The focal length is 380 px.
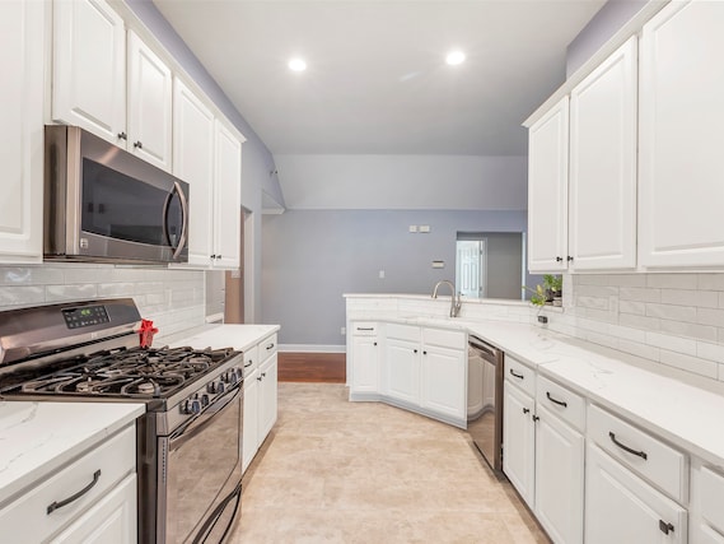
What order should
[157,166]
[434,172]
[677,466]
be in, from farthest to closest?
[434,172]
[157,166]
[677,466]

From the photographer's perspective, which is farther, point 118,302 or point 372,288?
point 372,288

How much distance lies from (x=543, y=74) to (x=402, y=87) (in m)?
1.14

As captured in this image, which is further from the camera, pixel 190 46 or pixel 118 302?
pixel 190 46

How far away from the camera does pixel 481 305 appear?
11.4 ft

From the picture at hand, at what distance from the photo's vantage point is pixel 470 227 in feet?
20.9

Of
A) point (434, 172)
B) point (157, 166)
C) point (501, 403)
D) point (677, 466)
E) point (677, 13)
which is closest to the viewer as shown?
point (677, 466)

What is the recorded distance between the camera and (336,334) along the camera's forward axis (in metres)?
6.31

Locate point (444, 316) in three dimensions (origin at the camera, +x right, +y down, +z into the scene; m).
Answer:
(0.80, 0.43, 3.72)

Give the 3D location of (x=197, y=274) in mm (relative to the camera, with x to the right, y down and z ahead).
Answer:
(-1303, 19, 2915)

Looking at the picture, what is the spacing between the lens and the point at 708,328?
5.27ft

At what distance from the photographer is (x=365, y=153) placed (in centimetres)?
525

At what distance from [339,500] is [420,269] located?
4504 millimetres

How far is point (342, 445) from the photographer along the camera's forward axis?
286cm

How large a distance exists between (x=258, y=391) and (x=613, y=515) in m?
1.99

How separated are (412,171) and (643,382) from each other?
443cm

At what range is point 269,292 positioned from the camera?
20.7 feet

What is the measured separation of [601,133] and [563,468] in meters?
1.57

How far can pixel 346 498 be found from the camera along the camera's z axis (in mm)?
2203

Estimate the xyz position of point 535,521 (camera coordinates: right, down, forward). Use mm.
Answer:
(921, 1336, 2057)

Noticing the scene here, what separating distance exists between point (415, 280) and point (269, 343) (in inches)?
154

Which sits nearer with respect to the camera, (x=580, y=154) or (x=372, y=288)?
(x=580, y=154)

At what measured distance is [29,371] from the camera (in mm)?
1318
